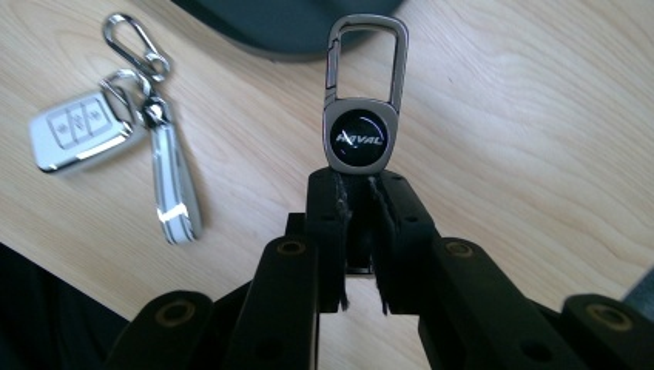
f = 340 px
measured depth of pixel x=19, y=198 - 216 mm.
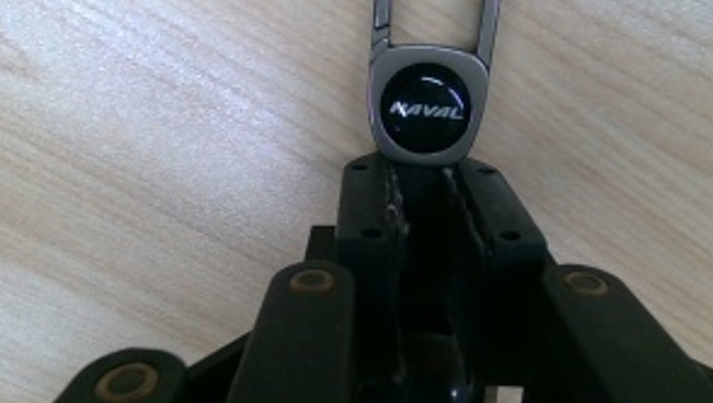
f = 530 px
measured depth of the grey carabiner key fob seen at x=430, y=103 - 79 mm.
